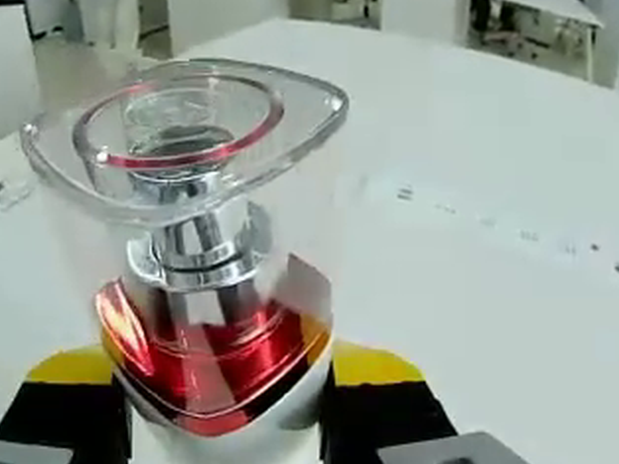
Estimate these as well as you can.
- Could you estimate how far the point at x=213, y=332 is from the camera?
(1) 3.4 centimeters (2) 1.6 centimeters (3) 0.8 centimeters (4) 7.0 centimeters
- 4
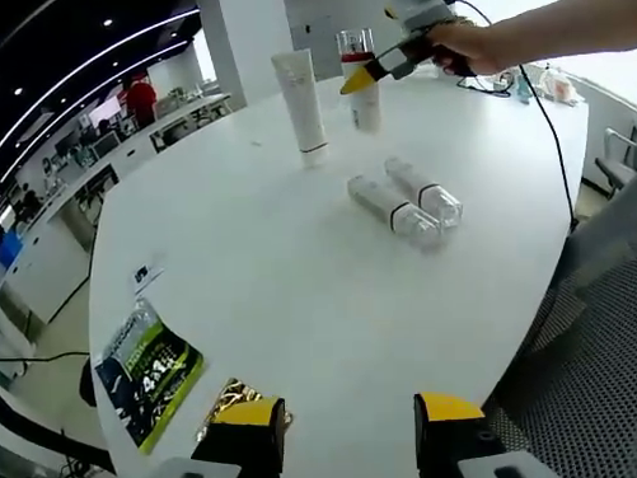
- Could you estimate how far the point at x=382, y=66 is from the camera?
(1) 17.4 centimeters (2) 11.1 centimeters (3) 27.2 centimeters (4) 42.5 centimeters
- 3
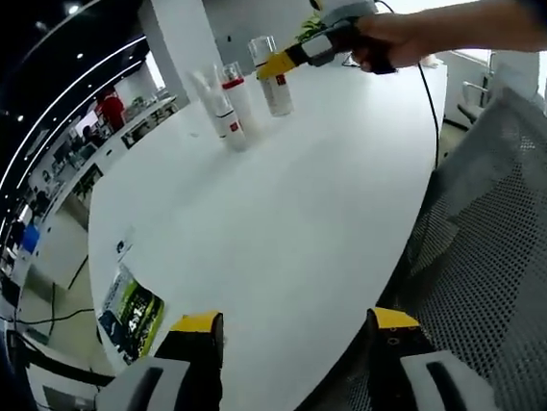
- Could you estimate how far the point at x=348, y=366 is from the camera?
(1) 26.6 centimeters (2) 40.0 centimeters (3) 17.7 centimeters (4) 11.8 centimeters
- 4
